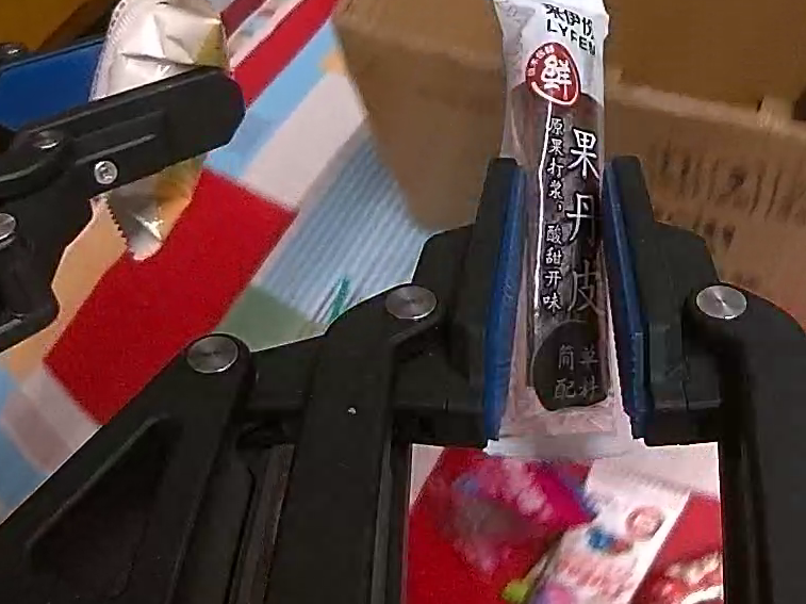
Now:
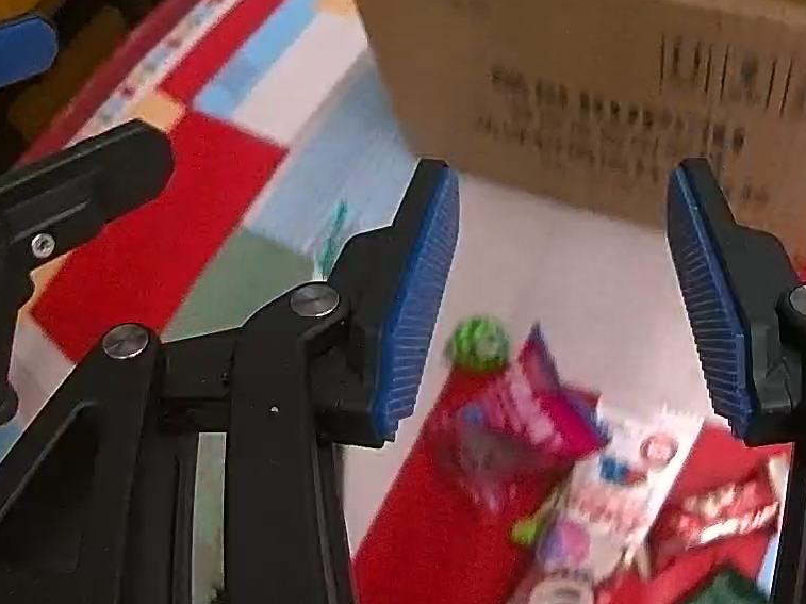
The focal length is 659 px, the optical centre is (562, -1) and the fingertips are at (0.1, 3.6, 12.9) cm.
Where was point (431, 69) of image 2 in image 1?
[429, 161]
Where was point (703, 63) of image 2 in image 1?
[692, 169]
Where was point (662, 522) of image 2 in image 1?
[647, 587]
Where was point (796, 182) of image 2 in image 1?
[787, 273]
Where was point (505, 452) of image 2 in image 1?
[497, 519]
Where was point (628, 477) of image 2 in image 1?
[615, 547]
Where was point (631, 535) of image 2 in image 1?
[617, 598]
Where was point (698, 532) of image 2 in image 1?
[681, 597]
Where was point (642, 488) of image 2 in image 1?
[628, 556]
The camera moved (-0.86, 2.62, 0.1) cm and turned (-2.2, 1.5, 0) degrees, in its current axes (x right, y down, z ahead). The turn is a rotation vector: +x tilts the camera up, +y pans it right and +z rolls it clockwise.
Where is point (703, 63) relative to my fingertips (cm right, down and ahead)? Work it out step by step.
Match in image 1: (692, 169)
Lens distortion: small
With the camera's turn undone = (692, 169) rotated by (2.2, -1.5, 0) degrees = (673, 142)
Parallax in y = 142 − 63 = 79 px
Pixels from centre = 142 − (-1) = 143 px
Depth = (focal length × move down − pixels from centre × move ahead) ÷ parallax = (659 × 2.62 − 143 × 0.1) ÷ 79 = (1726.58 − 14.3) ÷ 79 = 1712.28 ÷ 79 = 21.7 cm
Right of the camera ≈ 4.8 cm
Down from the camera ≈ 2.2 cm
From the fingertips = (right, down, depth) − fingertips = (4.8, 2.2, 21.7) − (0.1, 3.6, 12.9) = (4.7, -1.4, 8.8) cm
Between the fingers? no
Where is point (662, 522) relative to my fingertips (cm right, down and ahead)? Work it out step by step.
Match in image 1: (647, 587)
Lens distortion: too large to triangulate
Depth by eye ≈ 18.0 cm
Right of the camera ≈ 3.6 cm
Down from the camera ≈ 18.9 cm
From the fingertips = (right, down, depth) − fingertips = (3.6, 18.9, 18.0) − (0.1, 3.6, 12.9) = (3.5, 15.3, 5.1) cm
Between the fingers? no
